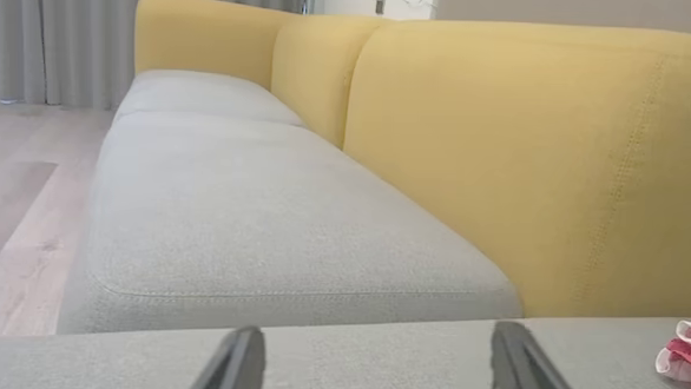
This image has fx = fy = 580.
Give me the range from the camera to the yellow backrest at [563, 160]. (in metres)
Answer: 0.74m
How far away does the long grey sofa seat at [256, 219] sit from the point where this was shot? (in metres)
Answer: 0.74m
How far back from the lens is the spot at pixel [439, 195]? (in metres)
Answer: 1.04m
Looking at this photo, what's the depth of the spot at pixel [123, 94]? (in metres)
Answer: 3.33m
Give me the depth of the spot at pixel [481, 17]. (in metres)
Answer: 1.57m
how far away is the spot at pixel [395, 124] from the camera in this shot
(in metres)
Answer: 1.28m
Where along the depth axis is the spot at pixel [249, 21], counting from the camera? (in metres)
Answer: 2.59m
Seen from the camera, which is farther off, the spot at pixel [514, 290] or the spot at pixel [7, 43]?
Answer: The spot at pixel [7, 43]
